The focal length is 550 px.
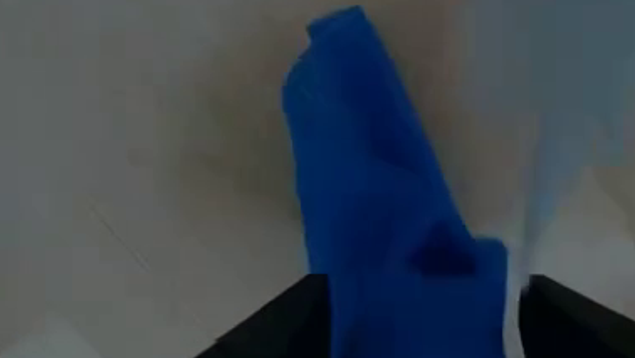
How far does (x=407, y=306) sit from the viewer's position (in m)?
0.113

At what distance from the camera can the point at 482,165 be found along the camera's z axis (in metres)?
0.121

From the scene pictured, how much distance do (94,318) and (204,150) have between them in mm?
54

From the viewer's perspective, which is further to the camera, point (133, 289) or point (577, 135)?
point (133, 289)

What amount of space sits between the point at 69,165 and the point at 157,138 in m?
0.022

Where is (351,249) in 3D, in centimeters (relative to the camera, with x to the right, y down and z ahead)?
(0.8, 1.5, 11.6)

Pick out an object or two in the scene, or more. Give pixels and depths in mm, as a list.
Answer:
- bandage (393, 316): 113 mm

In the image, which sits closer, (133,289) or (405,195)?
(405,195)

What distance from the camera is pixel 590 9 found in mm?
109

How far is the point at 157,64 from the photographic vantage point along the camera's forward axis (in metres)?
0.122

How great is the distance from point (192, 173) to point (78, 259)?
3.7cm

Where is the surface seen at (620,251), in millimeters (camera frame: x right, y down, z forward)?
(73, 17, 124)

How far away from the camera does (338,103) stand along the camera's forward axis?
11.5cm

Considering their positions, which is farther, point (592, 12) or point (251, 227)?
point (251, 227)

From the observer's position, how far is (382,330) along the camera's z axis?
0.374ft

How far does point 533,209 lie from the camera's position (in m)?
0.123

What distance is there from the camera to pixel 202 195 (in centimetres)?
13.0

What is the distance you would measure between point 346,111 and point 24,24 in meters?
0.070
